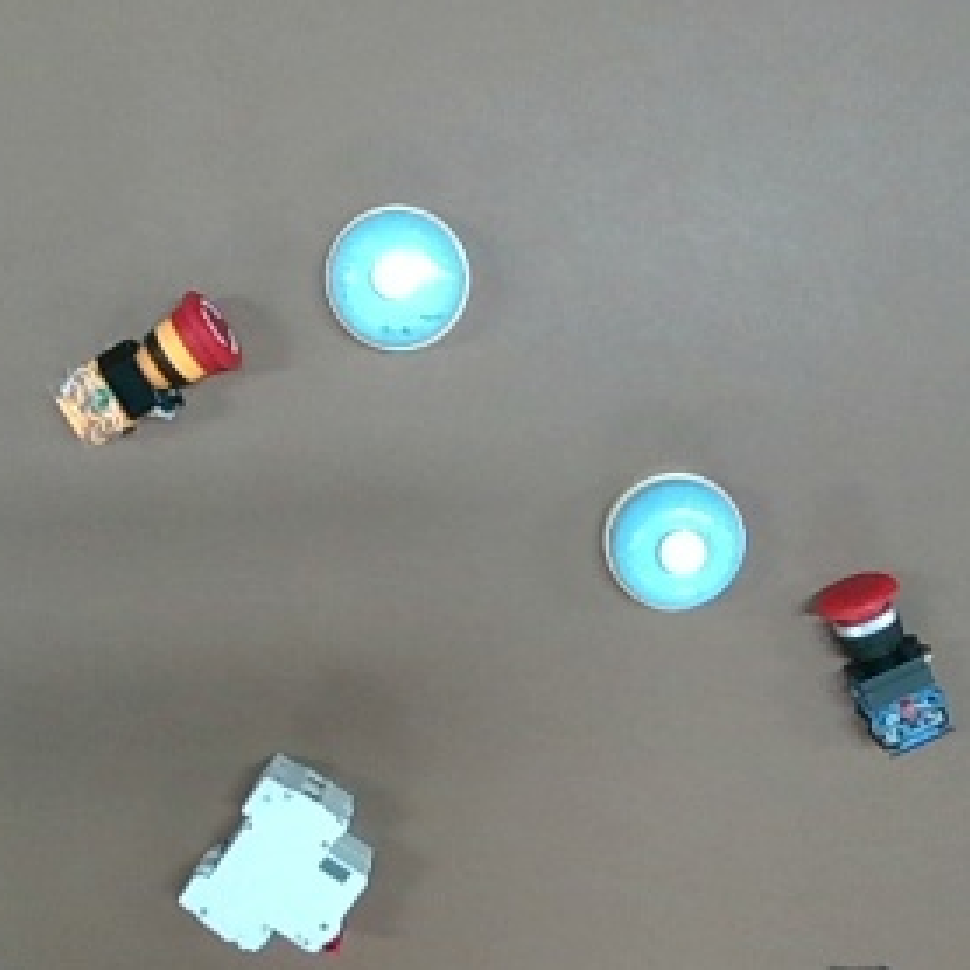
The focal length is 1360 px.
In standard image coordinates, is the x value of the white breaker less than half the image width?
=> Yes.
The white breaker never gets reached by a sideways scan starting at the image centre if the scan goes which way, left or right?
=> Right.
